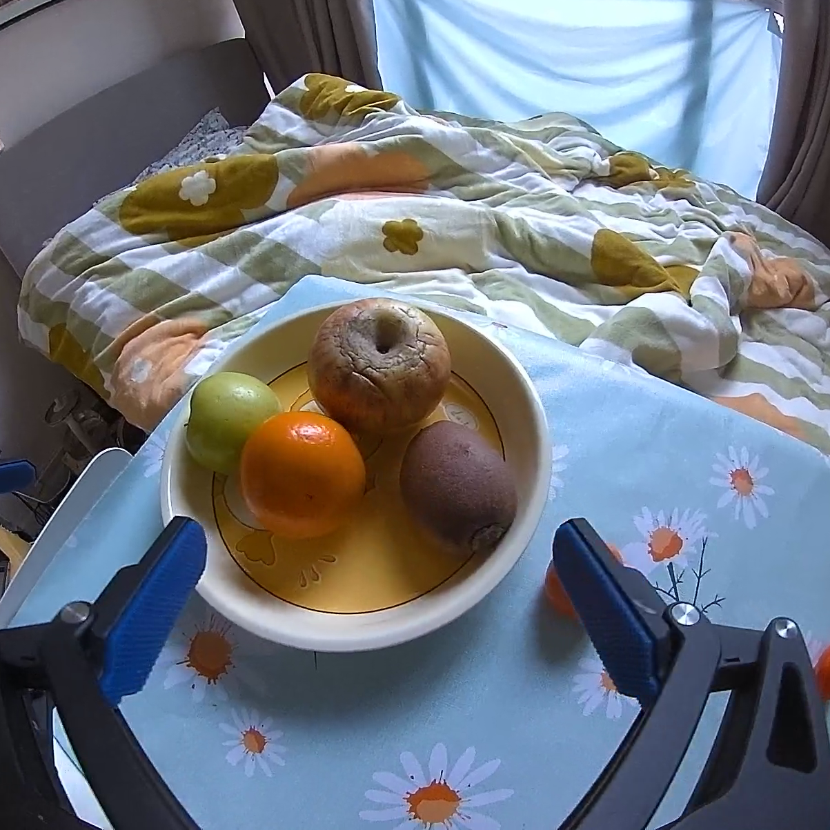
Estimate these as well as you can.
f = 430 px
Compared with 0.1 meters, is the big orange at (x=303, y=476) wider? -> No.
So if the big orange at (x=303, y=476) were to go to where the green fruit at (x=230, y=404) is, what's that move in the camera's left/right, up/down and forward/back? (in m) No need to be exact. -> left: 0.04, up: 0.03 and forward: 0.03
